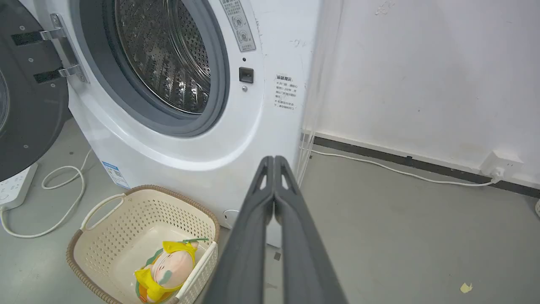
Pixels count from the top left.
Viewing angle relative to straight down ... 49 deg
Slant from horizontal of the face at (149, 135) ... 86 deg
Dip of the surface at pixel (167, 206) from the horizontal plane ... 81 deg
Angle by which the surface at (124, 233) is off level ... 81 deg
